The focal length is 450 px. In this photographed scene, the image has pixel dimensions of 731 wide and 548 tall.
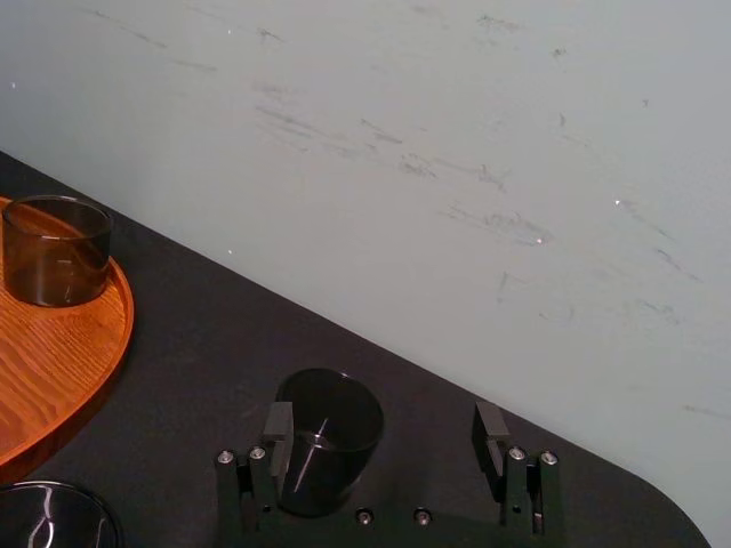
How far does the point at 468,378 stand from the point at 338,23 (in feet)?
1.10

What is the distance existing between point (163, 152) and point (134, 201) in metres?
0.07

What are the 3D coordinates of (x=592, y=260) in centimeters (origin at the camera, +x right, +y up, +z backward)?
(18.2, 1.6, -36.4)

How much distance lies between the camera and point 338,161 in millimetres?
403

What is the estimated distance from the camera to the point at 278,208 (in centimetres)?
43.6

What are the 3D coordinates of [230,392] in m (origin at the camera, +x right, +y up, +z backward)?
(-0.099, -0.080, -0.321)

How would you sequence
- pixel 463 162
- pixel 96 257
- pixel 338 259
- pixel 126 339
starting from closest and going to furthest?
1. pixel 126 339
2. pixel 96 257
3. pixel 463 162
4. pixel 338 259

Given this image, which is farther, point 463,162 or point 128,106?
point 128,106

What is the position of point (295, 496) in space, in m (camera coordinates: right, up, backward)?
(-0.041, -0.121, -0.251)

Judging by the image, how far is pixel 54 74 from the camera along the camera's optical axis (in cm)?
46.2

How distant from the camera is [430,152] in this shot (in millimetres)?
377

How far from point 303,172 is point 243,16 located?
0.459 ft

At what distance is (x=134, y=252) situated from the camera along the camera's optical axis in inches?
16.93

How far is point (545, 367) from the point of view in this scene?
0.41m

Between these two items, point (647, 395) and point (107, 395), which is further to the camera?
point (647, 395)

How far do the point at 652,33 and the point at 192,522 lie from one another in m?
0.42

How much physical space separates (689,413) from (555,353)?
0.12 metres

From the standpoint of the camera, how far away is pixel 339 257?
0.43 m

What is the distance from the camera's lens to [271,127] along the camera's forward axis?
410mm

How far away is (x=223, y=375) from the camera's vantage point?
0.33 m

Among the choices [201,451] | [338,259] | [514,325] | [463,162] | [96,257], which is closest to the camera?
[201,451]

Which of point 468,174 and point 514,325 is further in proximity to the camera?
point 514,325

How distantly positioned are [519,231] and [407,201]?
0.323ft
